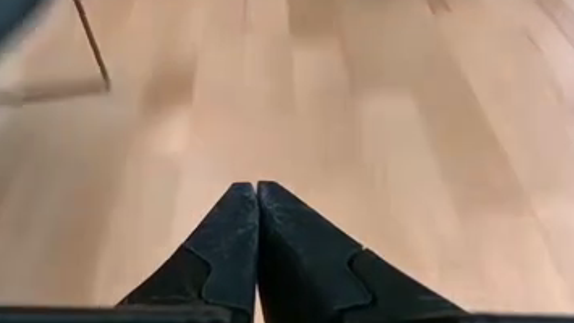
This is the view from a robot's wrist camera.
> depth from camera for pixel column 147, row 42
0.544 meters.
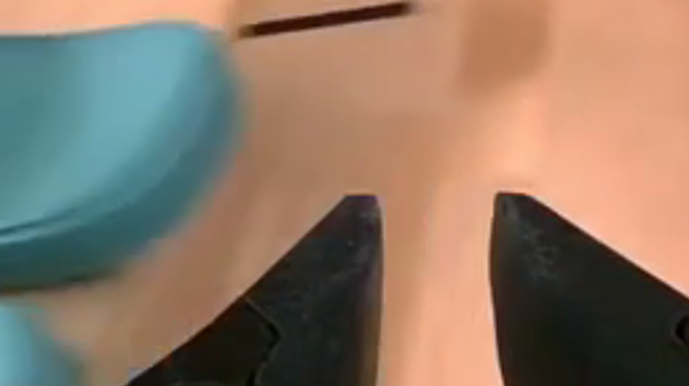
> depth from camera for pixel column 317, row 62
0.503 meters.
